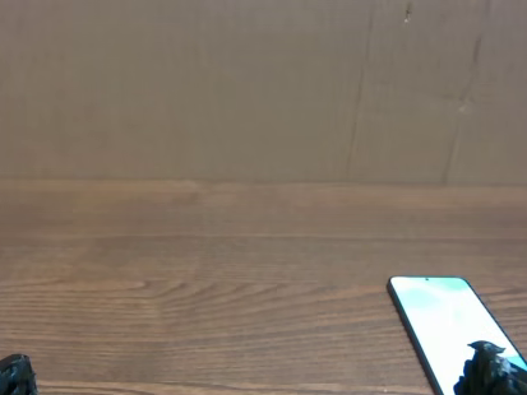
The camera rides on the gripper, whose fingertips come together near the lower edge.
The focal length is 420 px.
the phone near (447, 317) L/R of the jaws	right
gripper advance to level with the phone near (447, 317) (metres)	0.213
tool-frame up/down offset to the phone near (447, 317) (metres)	0.150 down
